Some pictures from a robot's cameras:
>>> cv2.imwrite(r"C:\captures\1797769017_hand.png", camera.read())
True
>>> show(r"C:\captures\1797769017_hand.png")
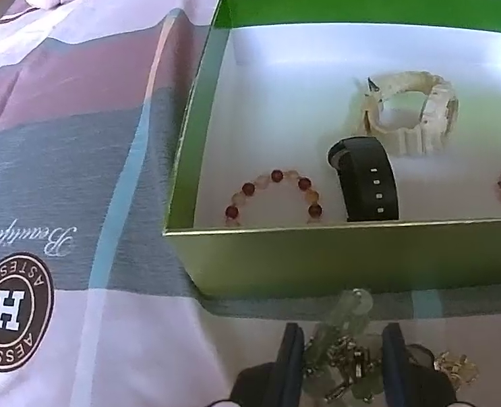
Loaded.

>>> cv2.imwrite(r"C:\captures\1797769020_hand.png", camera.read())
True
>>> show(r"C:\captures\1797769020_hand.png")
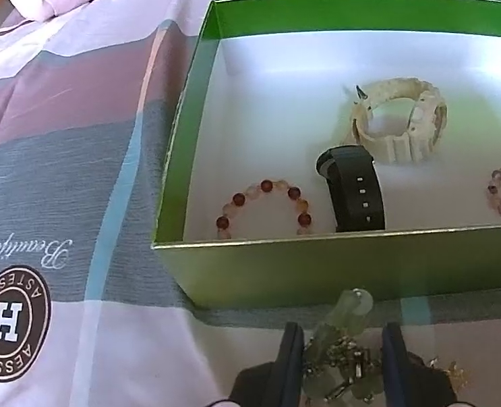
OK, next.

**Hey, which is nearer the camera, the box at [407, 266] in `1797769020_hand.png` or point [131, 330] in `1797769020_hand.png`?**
That would be the box at [407, 266] in `1797769020_hand.png`.

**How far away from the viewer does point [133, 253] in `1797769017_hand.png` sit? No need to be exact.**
That's 248 millimetres.

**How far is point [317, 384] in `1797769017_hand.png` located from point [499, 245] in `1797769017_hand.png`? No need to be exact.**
They're about 110 millimetres apart.

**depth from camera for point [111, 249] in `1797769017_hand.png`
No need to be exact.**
That's 252 millimetres.

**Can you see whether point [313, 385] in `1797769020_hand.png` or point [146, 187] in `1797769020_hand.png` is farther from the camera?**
The more distant is point [146, 187] in `1797769020_hand.png`.

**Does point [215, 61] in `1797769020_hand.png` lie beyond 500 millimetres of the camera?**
No

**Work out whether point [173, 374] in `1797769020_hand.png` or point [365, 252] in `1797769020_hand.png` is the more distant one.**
Point [173, 374] in `1797769020_hand.png` is the farther one.

